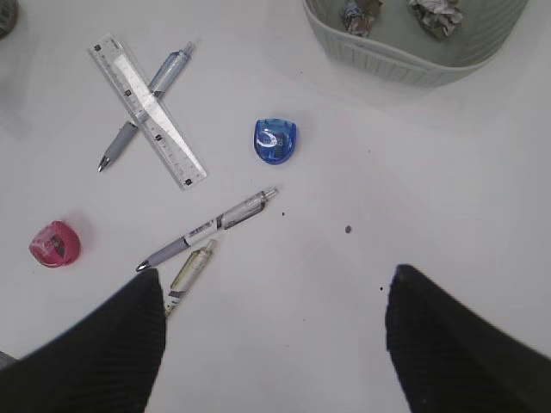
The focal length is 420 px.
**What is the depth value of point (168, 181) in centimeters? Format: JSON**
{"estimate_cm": 40.2}

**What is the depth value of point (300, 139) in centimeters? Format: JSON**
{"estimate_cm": 38.7}

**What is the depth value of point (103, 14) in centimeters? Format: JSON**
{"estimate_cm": 41.8}

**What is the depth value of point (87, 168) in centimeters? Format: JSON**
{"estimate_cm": 41.3}

